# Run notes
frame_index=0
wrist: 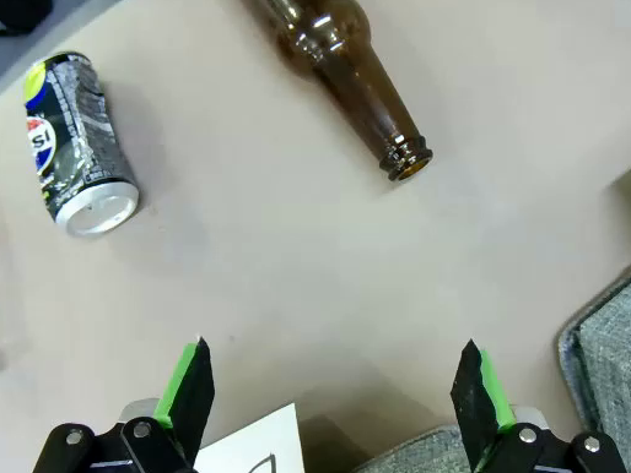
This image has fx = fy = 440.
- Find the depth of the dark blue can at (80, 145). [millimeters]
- roughly 218 mm
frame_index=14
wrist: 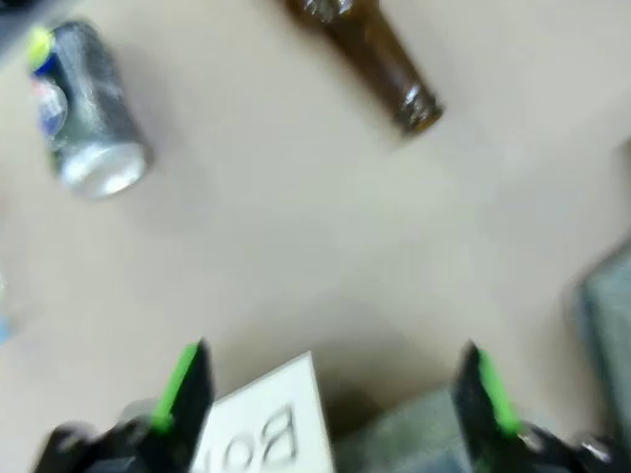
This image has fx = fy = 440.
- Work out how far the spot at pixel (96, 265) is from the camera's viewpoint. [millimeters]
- roughly 258 mm
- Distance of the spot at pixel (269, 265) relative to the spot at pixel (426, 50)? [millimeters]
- roughly 161 mm
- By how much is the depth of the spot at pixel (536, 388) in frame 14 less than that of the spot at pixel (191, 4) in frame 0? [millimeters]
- 48 mm
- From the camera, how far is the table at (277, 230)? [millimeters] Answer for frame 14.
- roughly 249 mm
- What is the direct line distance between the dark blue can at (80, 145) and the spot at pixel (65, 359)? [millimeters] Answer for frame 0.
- roughly 133 mm
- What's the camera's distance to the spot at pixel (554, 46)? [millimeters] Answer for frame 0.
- roughly 252 mm
